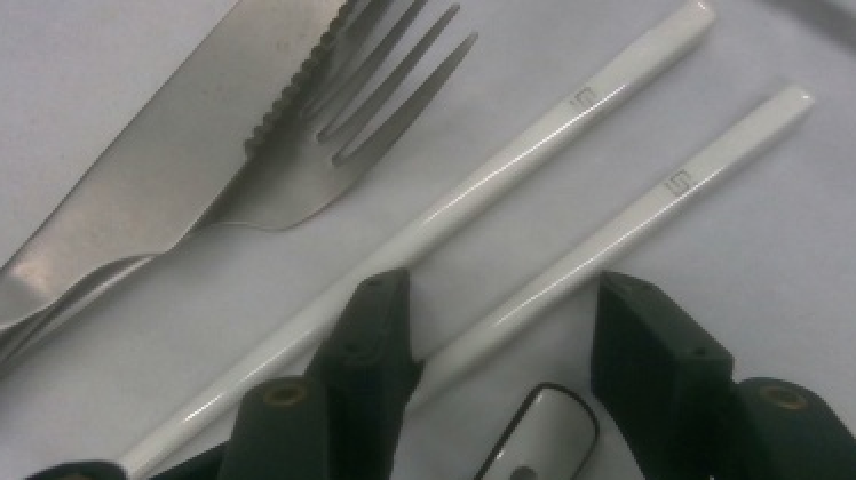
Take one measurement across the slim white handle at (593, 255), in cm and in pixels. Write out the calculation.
True size ≈ 10.7 cm
Opposite edges: (416, 389), (807, 94)
Size in the image = √((807 - 416)² + (389 - 94)²) = 490 px
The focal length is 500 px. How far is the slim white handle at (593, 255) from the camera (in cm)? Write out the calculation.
Depth = focal length · true size / size in the image = 500 · 10.7 / 490 = 10.9 cm
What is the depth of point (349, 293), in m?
0.109
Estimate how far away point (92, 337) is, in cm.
11.2
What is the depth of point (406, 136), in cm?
10.9
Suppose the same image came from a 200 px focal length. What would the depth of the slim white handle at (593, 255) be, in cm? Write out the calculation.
Depth = focal length · true size / size in the image = 200 · 10.7 / 490 = 4.4 cm
